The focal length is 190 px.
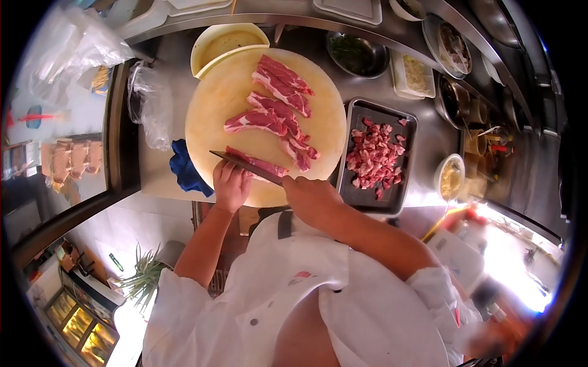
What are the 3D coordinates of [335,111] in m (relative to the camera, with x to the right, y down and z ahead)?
(0.137, -0.182, 0.506)

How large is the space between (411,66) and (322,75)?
41.0cm

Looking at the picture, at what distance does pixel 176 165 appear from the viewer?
537 mm

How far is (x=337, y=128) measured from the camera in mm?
518

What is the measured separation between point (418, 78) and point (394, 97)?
0.512ft

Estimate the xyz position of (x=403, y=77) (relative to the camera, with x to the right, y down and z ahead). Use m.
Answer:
(0.394, -0.330, 0.485)

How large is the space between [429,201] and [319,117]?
25.49 inches

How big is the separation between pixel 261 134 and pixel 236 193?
17.2 centimetres

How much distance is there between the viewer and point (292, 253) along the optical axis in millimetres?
312

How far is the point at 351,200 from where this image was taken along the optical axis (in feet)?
2.148

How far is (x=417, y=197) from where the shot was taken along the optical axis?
0.685 metres

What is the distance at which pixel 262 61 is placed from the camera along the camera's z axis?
0.447 metres

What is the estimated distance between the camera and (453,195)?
61.3cm

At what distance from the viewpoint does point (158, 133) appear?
477mm

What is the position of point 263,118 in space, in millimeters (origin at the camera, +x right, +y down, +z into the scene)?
(-63, -147, 475)

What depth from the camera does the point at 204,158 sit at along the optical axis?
50.4 cm

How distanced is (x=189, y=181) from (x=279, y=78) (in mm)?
416

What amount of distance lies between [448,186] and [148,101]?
4.036 ft
